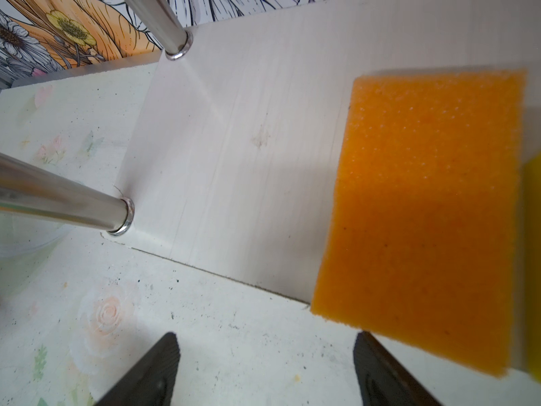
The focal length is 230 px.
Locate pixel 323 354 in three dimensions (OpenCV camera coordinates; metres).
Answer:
(0.040, 0.108, 0.171)

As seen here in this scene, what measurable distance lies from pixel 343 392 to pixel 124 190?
0.743 feet

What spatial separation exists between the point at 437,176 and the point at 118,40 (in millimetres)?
486

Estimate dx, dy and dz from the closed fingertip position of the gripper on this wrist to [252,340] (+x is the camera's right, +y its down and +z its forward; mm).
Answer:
(-15, 56, 97)

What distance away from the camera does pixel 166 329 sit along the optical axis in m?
0.218

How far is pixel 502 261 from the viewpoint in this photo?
8.5 cm

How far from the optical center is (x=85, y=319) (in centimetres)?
25.5

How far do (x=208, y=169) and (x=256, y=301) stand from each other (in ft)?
0.372

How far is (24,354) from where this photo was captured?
27.0 cm

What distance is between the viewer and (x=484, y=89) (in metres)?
0.104

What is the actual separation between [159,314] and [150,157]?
0.477 feet

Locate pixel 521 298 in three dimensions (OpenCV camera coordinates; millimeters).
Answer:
(105, 37, 95)

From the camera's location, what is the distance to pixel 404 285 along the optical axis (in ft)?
0.303

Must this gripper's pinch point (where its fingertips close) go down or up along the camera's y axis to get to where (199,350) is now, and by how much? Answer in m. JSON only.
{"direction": "down", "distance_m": 0.071}

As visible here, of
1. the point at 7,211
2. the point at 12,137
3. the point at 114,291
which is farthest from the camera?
the point at 12,137

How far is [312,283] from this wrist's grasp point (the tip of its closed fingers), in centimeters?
4.2

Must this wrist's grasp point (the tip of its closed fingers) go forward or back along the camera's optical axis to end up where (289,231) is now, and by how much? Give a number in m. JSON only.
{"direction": "forward", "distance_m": 0.045}

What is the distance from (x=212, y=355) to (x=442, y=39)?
271 millimetres

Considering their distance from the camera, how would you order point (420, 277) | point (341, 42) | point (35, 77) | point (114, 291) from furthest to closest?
point (35, 77), point (114, 291), point (341, 42), point (420, 277)

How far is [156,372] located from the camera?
0.072 meters

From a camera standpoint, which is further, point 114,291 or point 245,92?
point 114,291

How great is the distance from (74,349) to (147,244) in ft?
0.644

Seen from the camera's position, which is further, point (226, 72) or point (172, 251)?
point (226, 72)

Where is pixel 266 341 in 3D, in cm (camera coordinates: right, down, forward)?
(-0.3, 10.8, 18.6)

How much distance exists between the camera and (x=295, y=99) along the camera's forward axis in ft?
0.533

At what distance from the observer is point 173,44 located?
0.212 metres

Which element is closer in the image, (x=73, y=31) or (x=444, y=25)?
(x=444, y=25)
